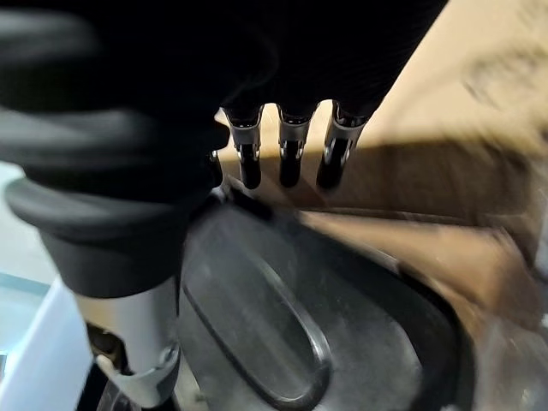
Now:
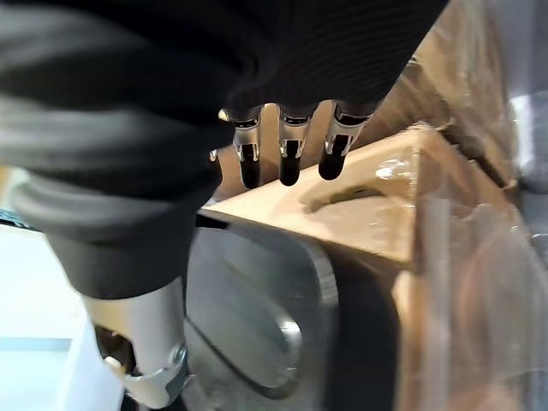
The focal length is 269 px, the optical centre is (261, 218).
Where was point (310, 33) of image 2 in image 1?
on the gripper
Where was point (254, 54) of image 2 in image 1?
on the gripper
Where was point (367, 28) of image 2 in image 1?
on the gripper
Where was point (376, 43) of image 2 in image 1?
on the gripper
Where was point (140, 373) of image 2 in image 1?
on the gripper
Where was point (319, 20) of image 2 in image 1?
on the gripper
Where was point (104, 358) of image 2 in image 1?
on the gripper
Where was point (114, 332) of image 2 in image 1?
on the gripper
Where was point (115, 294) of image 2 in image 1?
on the gripper
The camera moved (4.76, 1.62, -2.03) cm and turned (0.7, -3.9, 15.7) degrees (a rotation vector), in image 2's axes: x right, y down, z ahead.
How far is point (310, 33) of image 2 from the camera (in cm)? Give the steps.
Same point in image 1: it moves with the camera, so can't triangulate
Estimated depth ~ 6.2 cm
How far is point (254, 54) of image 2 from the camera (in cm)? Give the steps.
Same point in image 1: it moves with the camera, so can't triangulate
Estimated depth ~ 5.9 cm
